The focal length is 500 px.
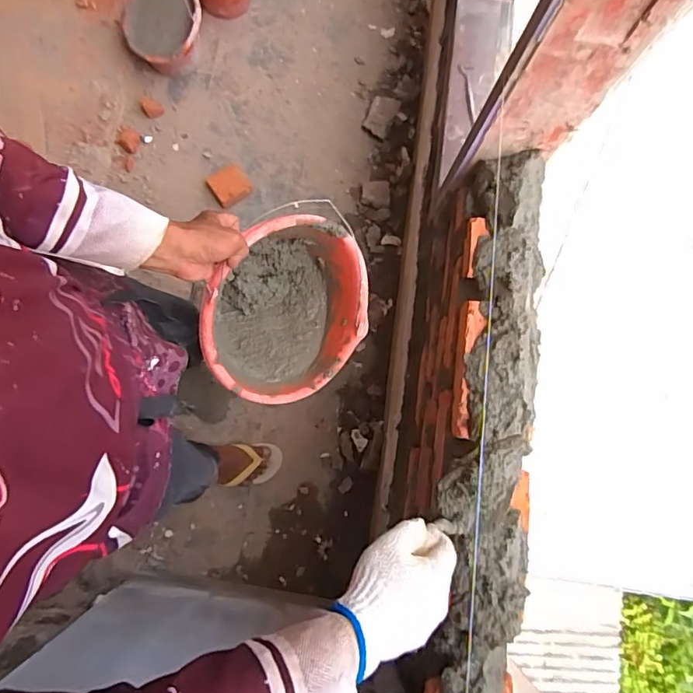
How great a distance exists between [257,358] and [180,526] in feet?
2.73

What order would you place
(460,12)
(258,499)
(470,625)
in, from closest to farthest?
(470,625)
(460,12)
(258,499)

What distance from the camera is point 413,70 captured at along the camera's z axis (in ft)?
5.01

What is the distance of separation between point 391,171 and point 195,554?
47.63 inches

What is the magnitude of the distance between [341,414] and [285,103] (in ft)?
3.35

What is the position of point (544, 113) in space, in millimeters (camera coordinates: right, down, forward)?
(264, -316, 676)

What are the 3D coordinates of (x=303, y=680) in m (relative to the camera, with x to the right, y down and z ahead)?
(-0.035, 0.258, 0.415)

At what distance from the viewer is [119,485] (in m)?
0.39

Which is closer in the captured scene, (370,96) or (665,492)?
(370,96)

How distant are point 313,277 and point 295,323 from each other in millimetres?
80

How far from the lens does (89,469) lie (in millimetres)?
355

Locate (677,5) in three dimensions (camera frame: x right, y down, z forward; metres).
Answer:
(0.323, -0.336, 0.493)

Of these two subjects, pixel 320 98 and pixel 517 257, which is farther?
pixel 320 98

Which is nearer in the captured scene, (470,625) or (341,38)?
(470,625)

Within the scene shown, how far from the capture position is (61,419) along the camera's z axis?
320 millimetres

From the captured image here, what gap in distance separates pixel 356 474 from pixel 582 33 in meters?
1.12

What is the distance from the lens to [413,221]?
132.5cm

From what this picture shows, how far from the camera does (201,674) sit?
0.40 m

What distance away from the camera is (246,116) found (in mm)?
1590

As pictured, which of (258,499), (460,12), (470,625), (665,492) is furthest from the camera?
(665,492)

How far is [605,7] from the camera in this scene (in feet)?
1.66

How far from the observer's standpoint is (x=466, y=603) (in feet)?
2.23

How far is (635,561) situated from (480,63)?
2.19m
